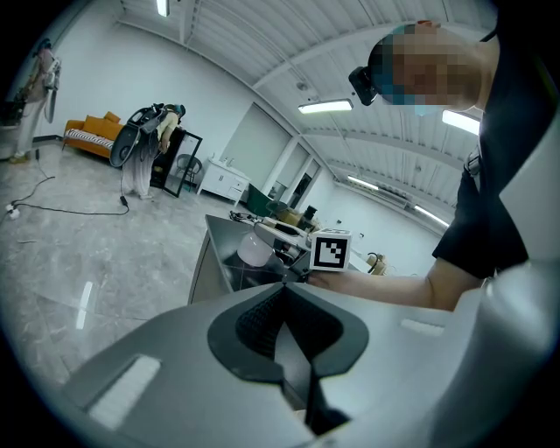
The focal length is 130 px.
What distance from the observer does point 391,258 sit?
11.429ft

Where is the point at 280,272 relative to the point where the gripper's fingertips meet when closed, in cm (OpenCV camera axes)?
(-1.0, 7.0, 19.4)

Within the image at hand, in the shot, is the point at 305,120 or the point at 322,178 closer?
the point at 305,120

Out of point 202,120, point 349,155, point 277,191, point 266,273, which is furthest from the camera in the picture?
point 277,191

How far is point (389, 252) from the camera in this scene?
139.74 inches

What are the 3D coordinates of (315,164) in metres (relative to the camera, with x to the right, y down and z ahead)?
(1.265, -2.108, 4.564)

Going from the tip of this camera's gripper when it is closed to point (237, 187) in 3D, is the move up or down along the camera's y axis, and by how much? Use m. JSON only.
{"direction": "up", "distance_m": 0.831}

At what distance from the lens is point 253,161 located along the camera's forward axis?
3.388 metres

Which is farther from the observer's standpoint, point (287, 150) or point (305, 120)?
point (287, 150)

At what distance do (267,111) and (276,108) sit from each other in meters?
0.273

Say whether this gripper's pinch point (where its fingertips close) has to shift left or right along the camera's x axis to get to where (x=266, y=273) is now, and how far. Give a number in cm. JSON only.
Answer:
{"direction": "left", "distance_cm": 4.0}

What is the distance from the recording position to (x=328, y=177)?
15.542 ft

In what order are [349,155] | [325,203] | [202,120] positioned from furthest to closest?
[325,203]
[349,155]
[202,120]

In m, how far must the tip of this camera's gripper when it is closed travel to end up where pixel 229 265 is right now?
0.168

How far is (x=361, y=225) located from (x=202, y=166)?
200.59 inches

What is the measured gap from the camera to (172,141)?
158.1 centimetres

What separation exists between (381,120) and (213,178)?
337.4cm

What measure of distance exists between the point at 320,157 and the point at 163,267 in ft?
16.379

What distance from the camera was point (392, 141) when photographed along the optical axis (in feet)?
5.836

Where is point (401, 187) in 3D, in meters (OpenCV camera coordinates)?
(3.280, -0.914, 2.810)

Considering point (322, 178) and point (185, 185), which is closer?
point (185, 185)

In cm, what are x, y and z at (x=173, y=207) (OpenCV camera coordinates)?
(-152.7, -18.8, 156.7)

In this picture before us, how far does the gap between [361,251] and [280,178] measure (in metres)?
3.766

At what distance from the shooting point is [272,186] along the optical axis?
423.4 cm

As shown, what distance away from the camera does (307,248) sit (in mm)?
223

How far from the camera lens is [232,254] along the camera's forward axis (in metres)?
0.274

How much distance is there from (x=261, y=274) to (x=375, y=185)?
4.965 m
